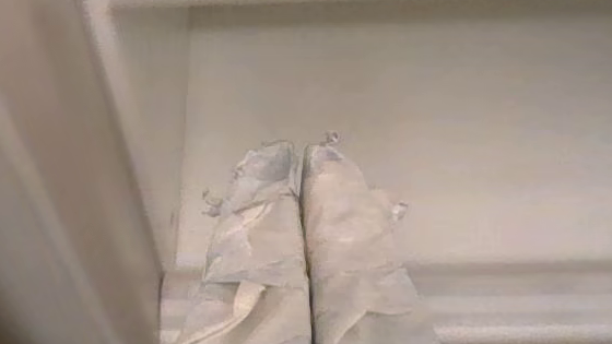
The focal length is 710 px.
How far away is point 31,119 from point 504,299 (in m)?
0.608

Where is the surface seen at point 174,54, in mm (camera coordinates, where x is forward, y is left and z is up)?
(918, 172, 153)

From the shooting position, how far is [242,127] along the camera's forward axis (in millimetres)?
997

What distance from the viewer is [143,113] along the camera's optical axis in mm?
681

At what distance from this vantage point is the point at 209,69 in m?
1.059

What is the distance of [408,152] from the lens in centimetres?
98.0

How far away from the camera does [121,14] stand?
0.594 metres

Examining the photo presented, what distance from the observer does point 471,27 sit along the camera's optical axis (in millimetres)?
1122

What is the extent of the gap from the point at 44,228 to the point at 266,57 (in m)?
0.572

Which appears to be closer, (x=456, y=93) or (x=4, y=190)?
(x=4, y=190)

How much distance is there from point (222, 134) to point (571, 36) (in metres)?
0.546

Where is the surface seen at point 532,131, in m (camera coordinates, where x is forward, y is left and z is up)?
(1.007, -0.303, 0.054)

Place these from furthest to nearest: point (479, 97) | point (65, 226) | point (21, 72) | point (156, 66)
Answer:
point (479, 97)
point (156, 66)
point (65, 226)
point (21, 72)

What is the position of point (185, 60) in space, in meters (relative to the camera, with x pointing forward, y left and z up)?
(1.018, 0.175, 0.160)

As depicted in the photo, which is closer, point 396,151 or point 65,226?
point 65,226

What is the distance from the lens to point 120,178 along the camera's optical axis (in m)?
0.645

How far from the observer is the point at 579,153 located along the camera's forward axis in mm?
988

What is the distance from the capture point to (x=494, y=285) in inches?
34.59

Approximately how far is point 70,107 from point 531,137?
0.688m

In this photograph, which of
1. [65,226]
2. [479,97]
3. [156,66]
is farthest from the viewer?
[479,97]

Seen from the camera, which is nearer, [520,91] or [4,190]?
[4,190]

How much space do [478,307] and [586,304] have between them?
0.126 m

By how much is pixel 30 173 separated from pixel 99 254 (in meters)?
0.139
